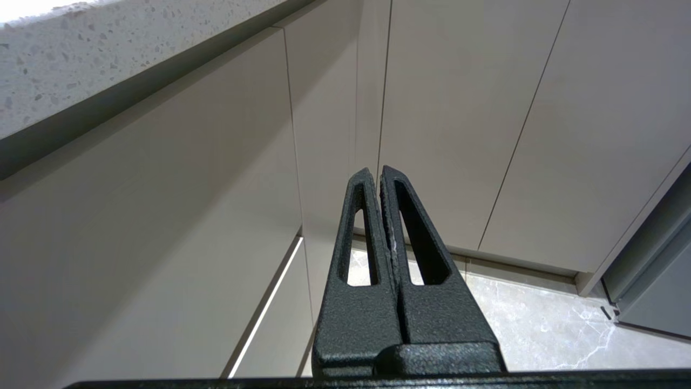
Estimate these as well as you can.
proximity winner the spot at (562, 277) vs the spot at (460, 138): the spot at (460, 138)
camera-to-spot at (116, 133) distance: 221 mm
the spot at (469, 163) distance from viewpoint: 872 mm
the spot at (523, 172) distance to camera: 846 mm
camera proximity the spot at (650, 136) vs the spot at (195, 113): the spot at (195, 113)
